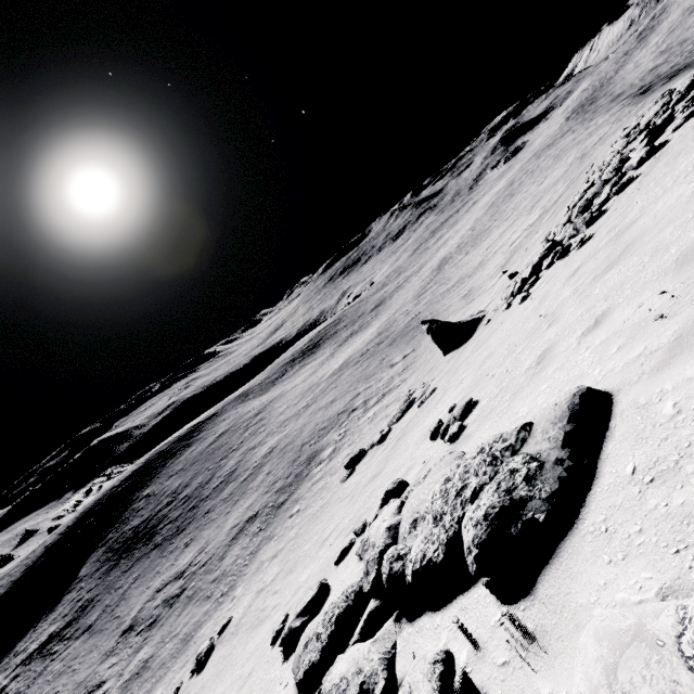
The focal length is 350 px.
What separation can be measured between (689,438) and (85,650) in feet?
122

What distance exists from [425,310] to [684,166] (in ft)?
82.2

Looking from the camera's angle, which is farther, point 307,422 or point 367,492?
point 307,422

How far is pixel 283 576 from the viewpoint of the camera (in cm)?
1217

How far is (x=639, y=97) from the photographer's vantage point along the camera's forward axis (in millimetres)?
38094

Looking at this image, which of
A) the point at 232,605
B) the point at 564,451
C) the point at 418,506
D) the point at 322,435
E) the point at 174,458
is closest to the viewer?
the point at 564,451

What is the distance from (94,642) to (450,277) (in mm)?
42701

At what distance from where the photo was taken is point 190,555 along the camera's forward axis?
25141 mm

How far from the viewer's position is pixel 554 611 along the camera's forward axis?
215 centimetres

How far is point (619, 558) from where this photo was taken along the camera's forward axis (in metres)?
2.01

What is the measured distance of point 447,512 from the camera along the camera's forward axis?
12.2ft

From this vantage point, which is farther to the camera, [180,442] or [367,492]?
[180,442]

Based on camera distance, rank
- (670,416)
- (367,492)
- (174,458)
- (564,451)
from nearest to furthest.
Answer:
(670,416)
(564,451)
(367,492)
(174,458)

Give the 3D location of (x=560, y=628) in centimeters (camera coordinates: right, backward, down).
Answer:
(125, -203, 165)

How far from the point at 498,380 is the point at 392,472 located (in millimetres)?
4563

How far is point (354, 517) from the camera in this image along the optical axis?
10281 mm

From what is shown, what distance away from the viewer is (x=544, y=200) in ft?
105

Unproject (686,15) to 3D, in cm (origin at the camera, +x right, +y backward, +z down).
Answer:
(7746, -7906, -7548)

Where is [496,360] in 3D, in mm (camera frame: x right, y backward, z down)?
(3834, -8922, 349)

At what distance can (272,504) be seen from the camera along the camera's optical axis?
21.5 metres

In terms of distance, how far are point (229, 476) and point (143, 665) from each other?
15.1 meters

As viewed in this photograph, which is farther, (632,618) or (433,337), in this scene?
(433,337)

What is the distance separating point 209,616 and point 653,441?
20266 millimetres
